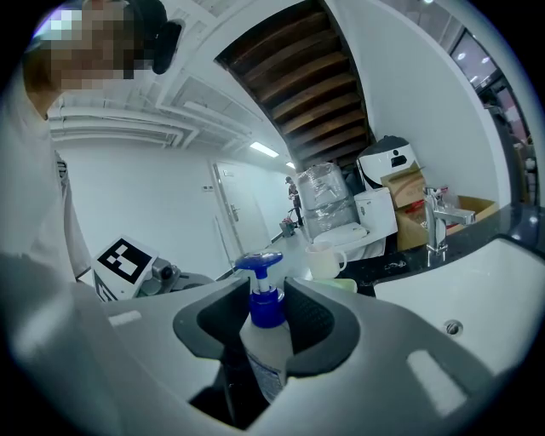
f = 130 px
Okay, point (169,212) versus point (266,203): which one's closer to the camera?

point (169,212)

What depth does the camera see point (273,167) at?

4.25 metres

What distance separates point (360,183) from the camera?

1.30 metres

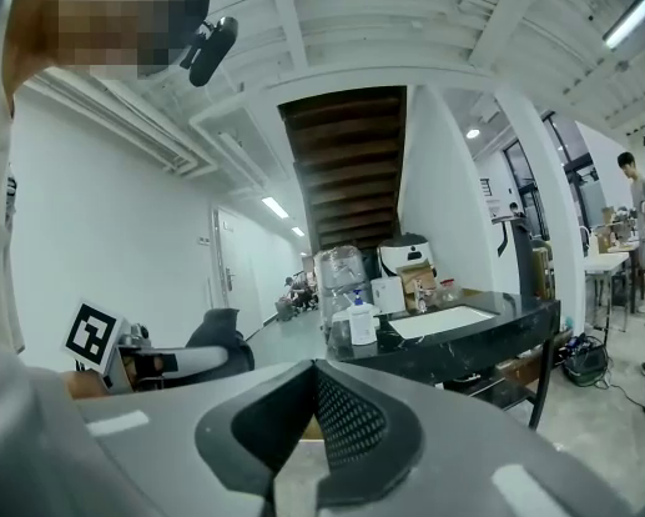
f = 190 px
Okay, point (310,297) versus point (231,222): which one's closer to the camera?

point (231,222)

What depth does the camera see point (189,284) at?

1.77 metres

What distance separates point (228,219) from the camera?

2.76 metres

